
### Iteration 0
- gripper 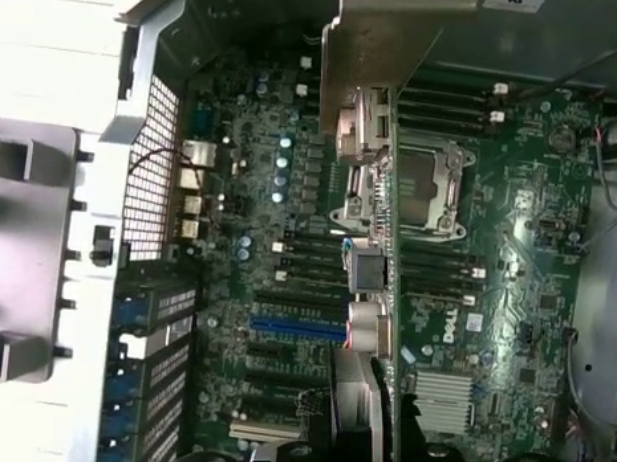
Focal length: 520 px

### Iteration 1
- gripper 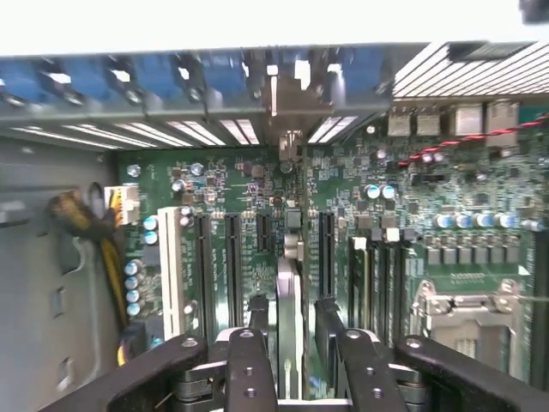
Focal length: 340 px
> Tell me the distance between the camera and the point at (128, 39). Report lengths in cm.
7.1 cm
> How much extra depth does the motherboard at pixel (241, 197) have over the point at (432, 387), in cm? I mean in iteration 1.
12.9 cm
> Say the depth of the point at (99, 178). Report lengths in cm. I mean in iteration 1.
20.9 cm
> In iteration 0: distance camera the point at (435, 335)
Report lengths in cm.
38.9 cm
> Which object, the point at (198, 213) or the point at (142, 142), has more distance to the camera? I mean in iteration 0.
the point at (198, 213)
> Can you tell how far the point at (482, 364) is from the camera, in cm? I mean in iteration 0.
38.7 cm
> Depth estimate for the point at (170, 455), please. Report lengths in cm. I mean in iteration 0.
36.6 cm
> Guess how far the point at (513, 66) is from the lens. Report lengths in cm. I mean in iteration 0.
37.5 cm
